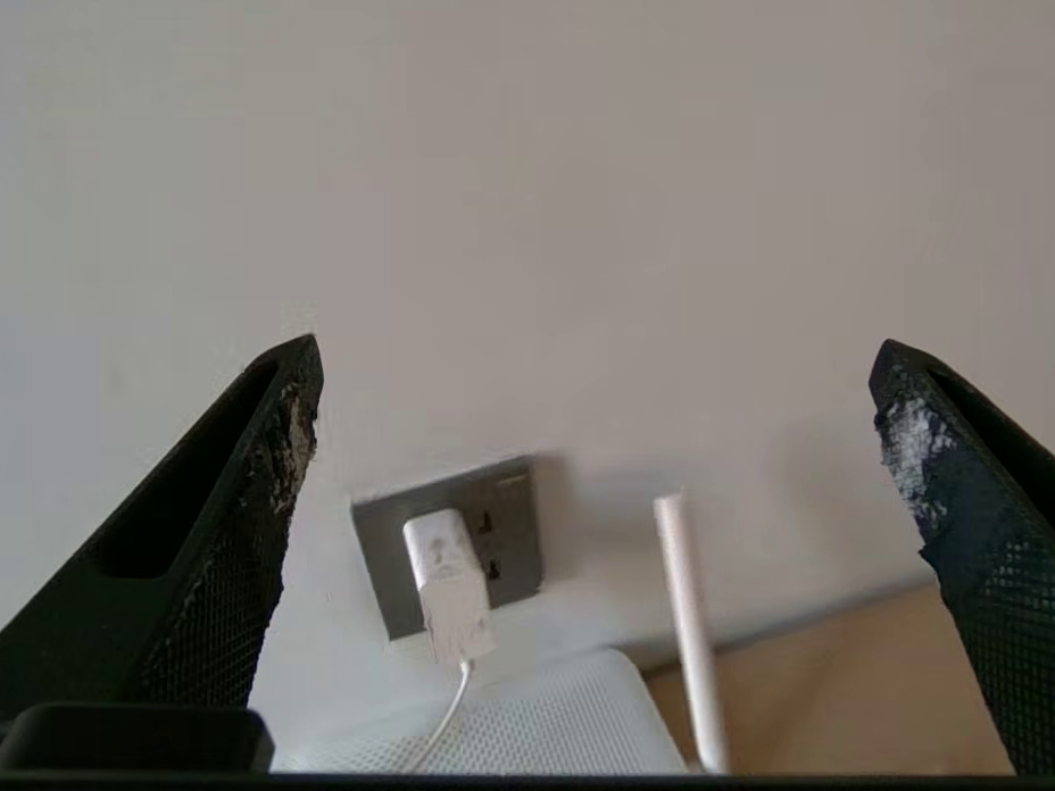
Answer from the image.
Question: How big is the adapter at (447, 576) along its longest side? (in cm) Roughly is fine.
Answer: about 7 centimetres

Question: Width of the adapter at (447, 576) please. (in cm) Roughly is fine.
Answer: about 3 centimetres

Question: Depth to the adapter at (447, 576), please. (in cm) Roughly is fine.
Answer: about 33 centimetres

